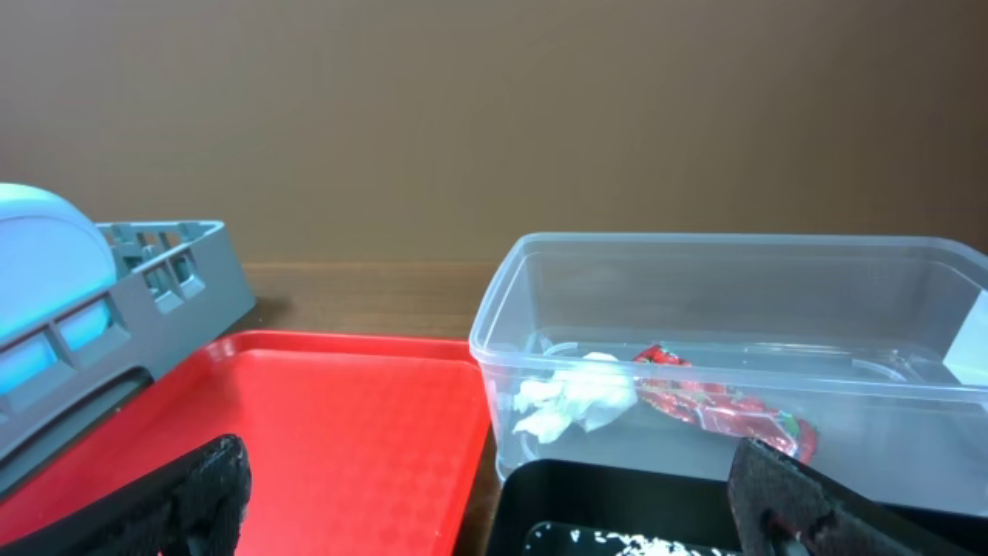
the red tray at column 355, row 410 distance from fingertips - 32 cm
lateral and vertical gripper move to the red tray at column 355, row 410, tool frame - 11 cm to the left; 19 cm down
